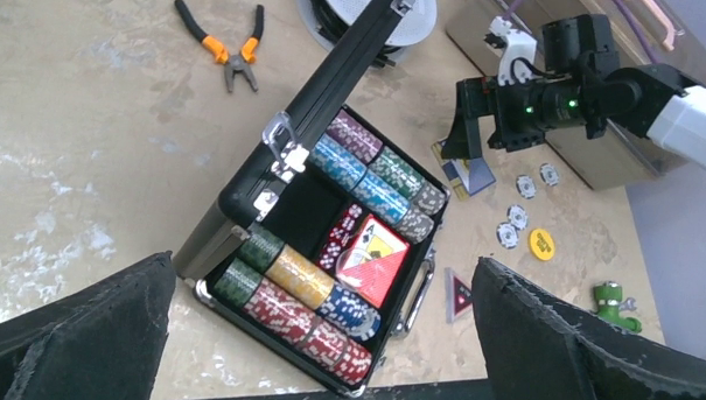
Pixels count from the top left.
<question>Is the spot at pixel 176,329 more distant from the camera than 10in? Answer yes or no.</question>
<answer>Yes</answer>
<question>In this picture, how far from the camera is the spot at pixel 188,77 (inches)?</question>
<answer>Approx. 22.7in</answer>
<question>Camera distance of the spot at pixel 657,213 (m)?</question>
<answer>Approx. 0.897m</answer>
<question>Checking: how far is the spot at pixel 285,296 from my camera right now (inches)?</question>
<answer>Approx. 20.0in</answer>
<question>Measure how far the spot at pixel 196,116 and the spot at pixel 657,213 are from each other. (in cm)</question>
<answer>Approx. 80.6cm</answer>
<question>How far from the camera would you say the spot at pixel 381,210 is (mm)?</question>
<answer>Approx. 608mm</answer>
